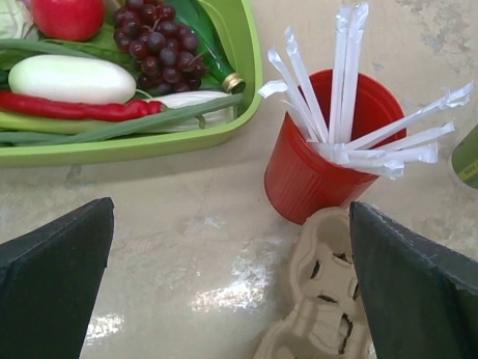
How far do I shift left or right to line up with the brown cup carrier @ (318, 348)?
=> Right by 6.3 cm.
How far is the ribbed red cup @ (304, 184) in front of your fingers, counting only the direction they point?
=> 14.3 cm.
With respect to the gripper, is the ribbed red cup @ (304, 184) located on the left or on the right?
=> Right.
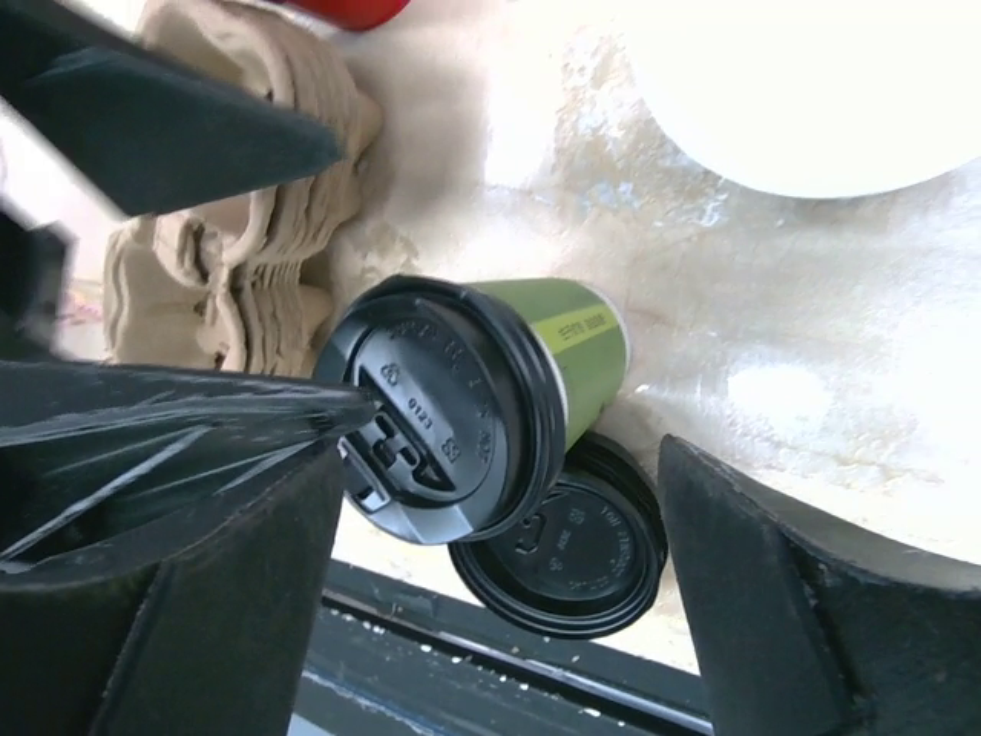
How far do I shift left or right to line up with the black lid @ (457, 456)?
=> Left by 1.2 cm.
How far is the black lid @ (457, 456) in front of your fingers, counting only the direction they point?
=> 1.5 cm.
